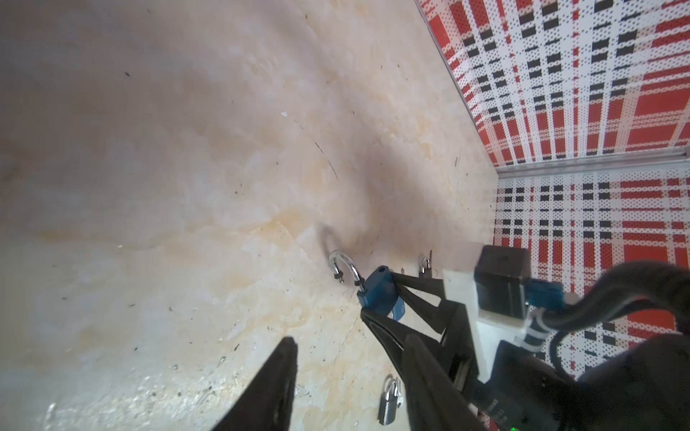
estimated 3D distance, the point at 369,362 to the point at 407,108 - 14.1 in
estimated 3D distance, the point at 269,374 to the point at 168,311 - 5.4 in
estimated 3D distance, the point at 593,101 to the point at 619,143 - 7.4 in
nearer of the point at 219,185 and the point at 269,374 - the point at 269,374
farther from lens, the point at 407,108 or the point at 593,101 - the point at 593,101
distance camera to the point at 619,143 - 25.6 in
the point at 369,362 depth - 12.7 in
